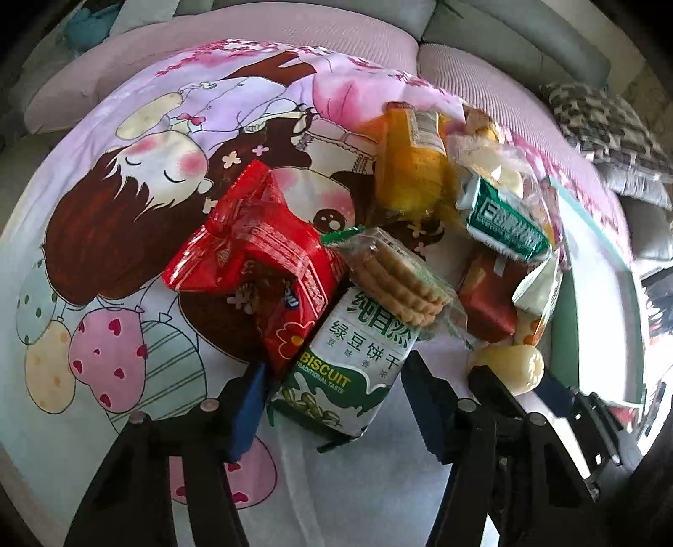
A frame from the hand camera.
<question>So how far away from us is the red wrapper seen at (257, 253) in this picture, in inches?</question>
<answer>3 in</answer>
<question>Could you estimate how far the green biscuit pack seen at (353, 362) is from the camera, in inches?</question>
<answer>4 in</answer>
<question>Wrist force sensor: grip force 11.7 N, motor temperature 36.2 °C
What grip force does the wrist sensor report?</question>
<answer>11.7 N</answer>
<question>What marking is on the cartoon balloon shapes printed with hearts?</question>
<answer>The hearts are small and red or dark pink, scattered over a pink background.</answer>
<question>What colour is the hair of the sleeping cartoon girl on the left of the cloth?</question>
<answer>Dark brown</answer>
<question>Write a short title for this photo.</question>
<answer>Packaged snacks on a cartoon-print cloth</answer>
